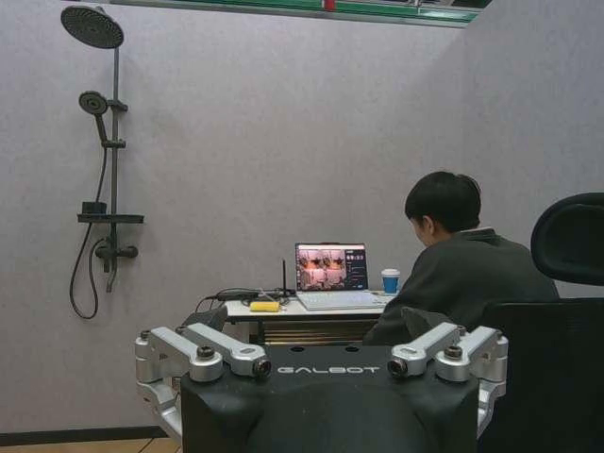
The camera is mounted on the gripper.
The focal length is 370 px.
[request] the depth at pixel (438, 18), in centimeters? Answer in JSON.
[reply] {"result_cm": 383.8}
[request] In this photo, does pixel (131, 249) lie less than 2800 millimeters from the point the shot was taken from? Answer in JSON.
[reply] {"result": true}
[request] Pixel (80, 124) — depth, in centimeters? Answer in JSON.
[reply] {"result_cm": 182.0}
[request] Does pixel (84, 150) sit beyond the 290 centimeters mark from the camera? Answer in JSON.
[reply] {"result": false}
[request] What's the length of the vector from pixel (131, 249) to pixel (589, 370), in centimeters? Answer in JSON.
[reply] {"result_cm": 178.1}
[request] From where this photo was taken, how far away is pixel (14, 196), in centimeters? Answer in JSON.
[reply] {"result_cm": 178.7}
